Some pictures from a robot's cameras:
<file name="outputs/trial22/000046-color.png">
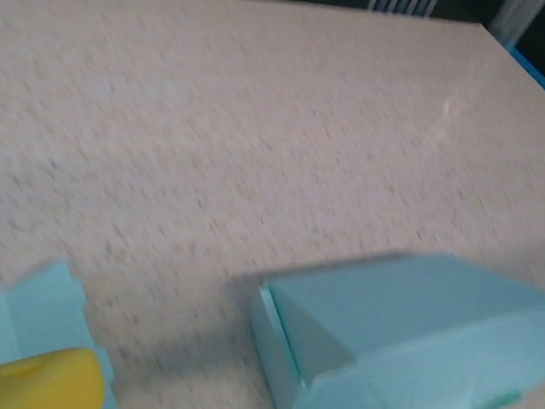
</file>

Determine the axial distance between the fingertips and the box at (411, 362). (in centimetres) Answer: 7.4
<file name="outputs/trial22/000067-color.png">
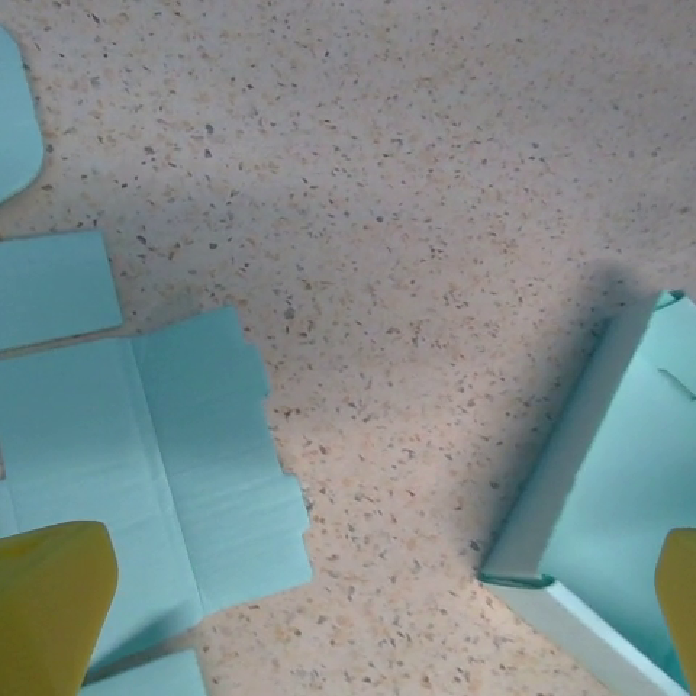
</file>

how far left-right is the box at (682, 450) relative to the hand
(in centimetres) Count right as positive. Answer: +14.9
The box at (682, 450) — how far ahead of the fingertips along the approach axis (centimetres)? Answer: 16.2
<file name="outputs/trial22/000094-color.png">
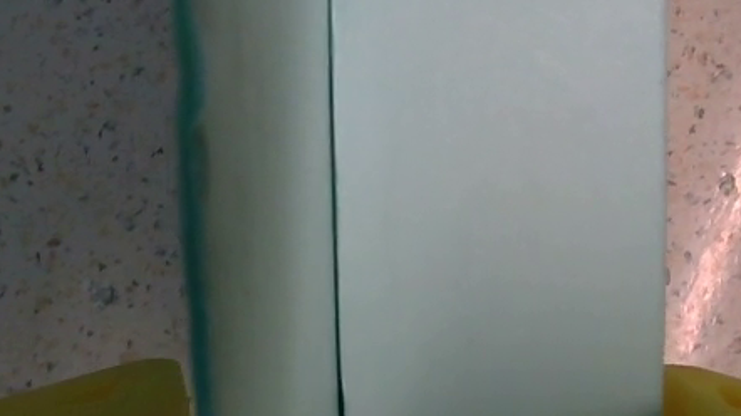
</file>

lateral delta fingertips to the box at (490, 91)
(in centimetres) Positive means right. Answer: +0.8
